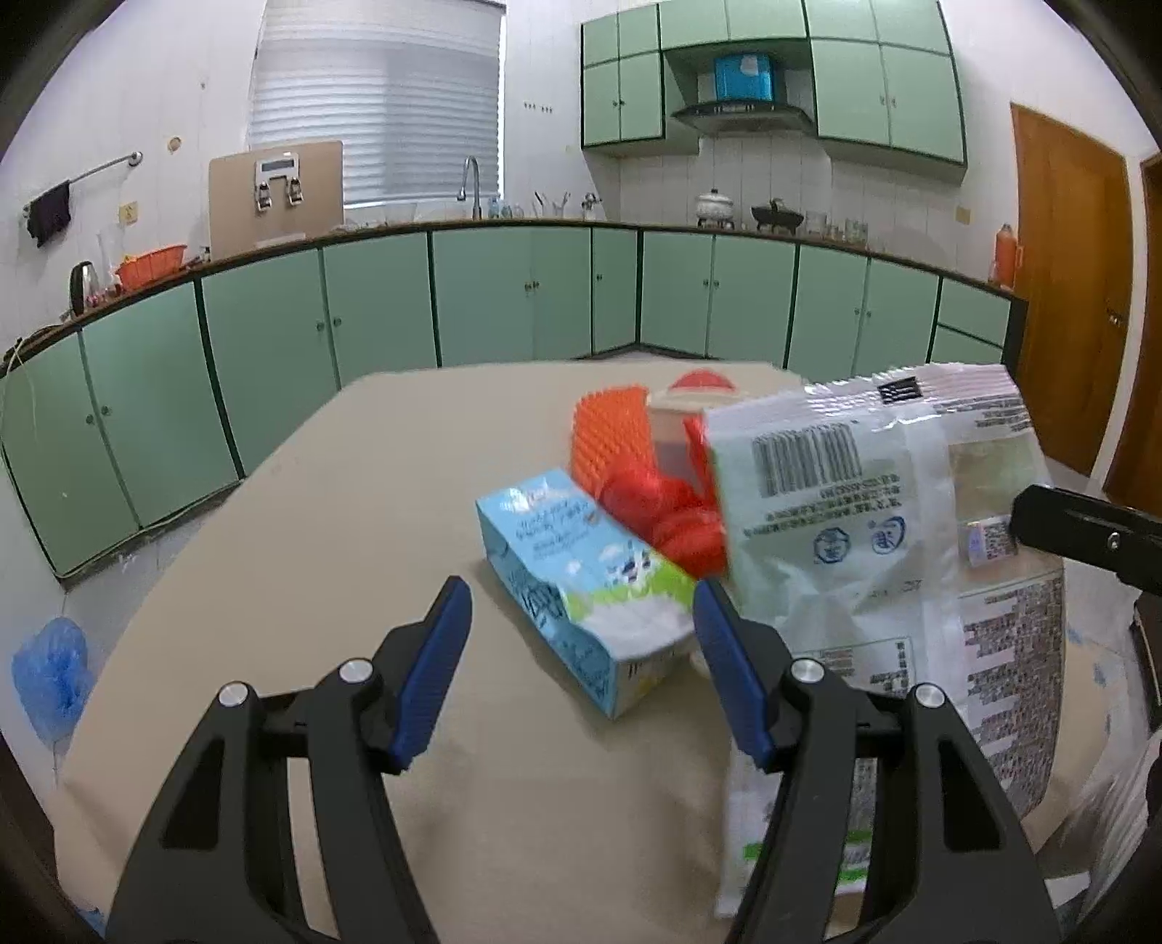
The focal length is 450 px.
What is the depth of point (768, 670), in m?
0.076
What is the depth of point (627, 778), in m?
0.127
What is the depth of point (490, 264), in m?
1.679
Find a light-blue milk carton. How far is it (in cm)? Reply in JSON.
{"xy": [603, 597], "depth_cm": 16.2}
